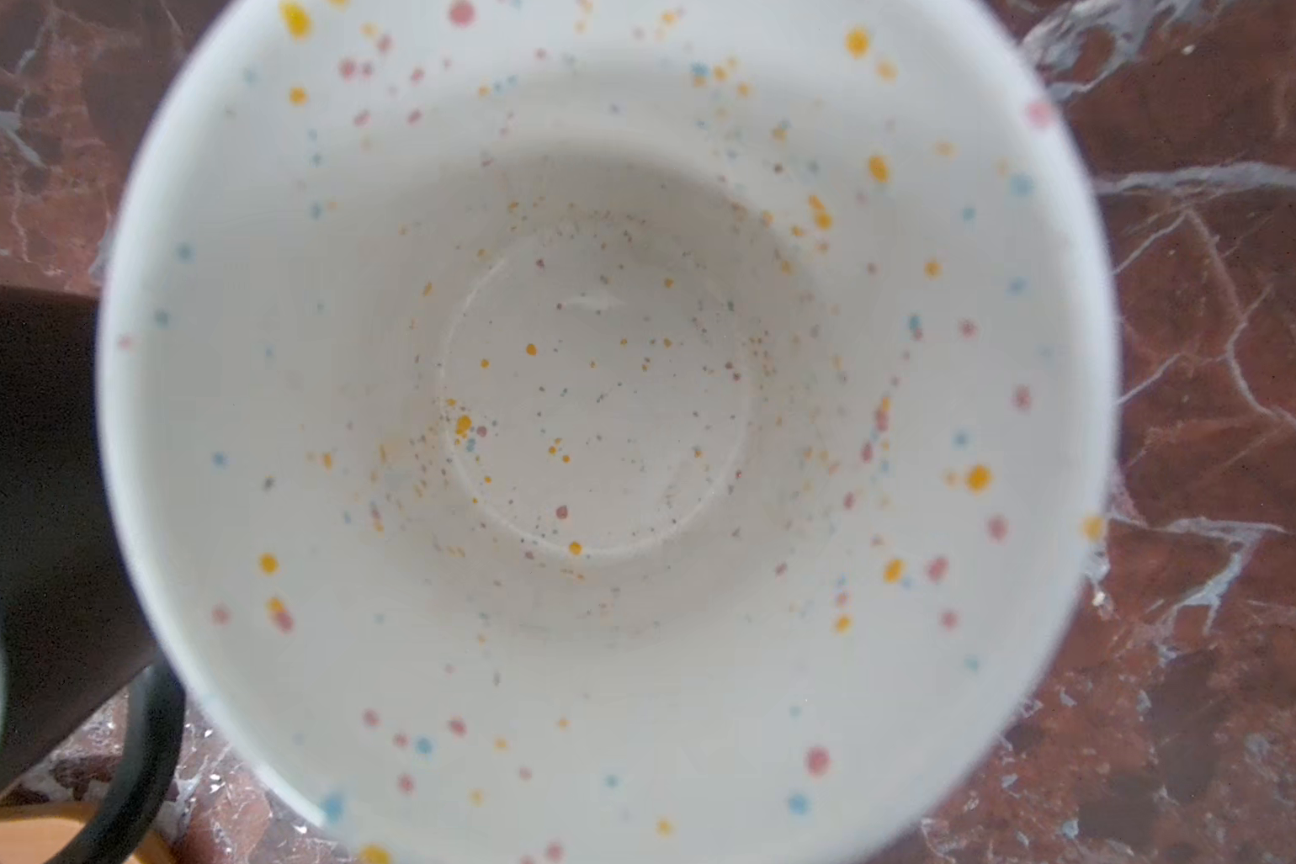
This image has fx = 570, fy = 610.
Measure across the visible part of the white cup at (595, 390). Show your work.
Physical span ≈ 8.8 cm
Opposite edges: (99, 390), (1115, 390)
Span in pixels = 1115 - 99 = 1016 px
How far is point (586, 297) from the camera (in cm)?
13.0
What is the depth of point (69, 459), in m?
0.087
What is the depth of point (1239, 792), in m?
0.170
